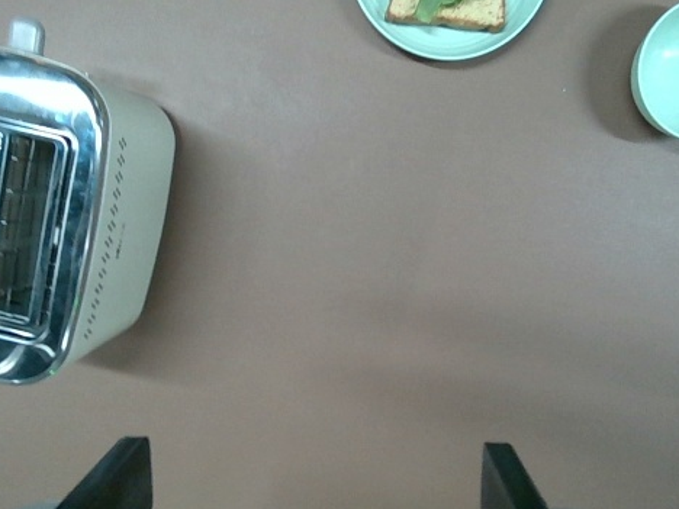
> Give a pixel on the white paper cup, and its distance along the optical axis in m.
I can't spot any white paper cup.
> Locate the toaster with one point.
[102, 225]
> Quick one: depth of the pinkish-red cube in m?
I can't answer that: there isn't a pinkish-red cube in the photo.
